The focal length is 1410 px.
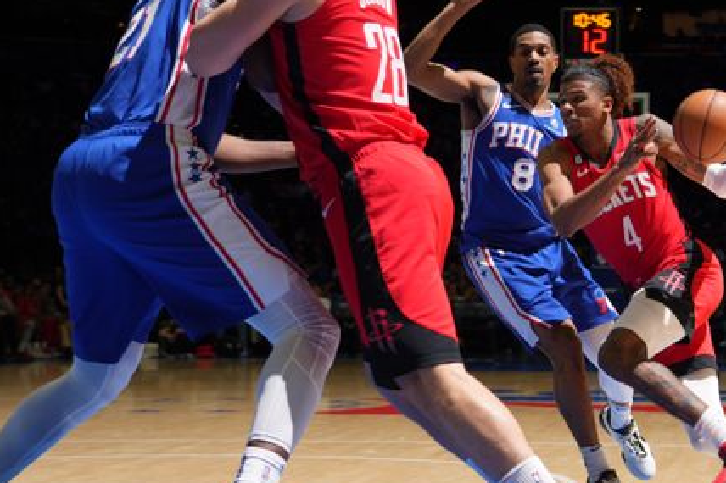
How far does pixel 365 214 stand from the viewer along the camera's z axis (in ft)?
12.5

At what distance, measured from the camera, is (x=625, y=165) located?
4.55m

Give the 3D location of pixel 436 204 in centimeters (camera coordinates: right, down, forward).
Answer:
(20, -10, 389)

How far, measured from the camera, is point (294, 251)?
25.4m

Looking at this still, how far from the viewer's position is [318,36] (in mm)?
3890

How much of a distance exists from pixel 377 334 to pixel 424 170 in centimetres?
50

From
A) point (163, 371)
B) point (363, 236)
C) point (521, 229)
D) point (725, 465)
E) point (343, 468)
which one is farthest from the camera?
point (163, 371)

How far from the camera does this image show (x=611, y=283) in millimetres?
14865

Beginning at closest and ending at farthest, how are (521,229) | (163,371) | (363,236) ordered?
(363,236) → (521,229) → (163,371)

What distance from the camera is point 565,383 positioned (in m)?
5.86

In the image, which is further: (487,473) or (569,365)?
(569,365)

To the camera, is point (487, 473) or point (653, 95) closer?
point (487, 473)

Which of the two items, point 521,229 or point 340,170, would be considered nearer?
point 340,170

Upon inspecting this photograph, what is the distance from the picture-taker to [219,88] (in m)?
4.13

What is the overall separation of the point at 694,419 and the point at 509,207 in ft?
4.39

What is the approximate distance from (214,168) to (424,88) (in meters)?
1.83

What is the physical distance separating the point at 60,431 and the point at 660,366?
7.51 ft

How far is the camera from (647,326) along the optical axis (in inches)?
211

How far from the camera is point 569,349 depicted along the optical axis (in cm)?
588

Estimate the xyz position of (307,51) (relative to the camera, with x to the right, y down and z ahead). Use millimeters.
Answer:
(-150, -522, 3905)

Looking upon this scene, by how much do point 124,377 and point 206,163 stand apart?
0.75 meters

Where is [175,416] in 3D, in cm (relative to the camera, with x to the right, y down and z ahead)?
(-140, 131, 1078)

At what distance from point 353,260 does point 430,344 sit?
313 millimetres
